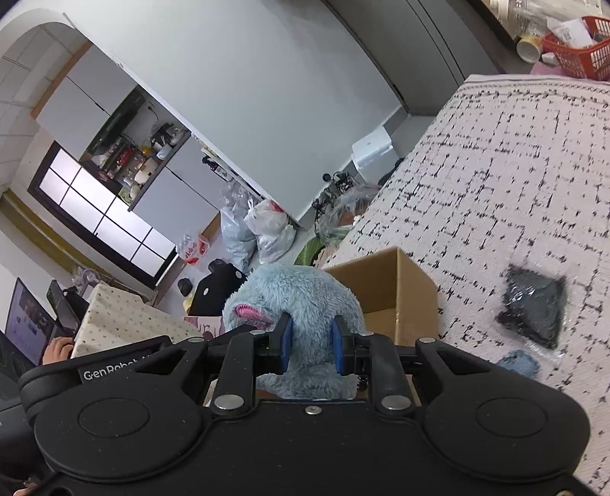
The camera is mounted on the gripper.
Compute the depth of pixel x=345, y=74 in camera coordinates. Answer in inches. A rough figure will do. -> about 48in
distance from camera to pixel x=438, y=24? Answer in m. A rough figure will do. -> about 0.77m
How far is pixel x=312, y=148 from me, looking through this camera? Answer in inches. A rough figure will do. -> about 51in
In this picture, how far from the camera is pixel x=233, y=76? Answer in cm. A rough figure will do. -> about 103cm
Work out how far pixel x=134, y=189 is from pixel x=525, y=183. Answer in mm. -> about 2559mm
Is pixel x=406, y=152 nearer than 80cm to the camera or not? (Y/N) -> N
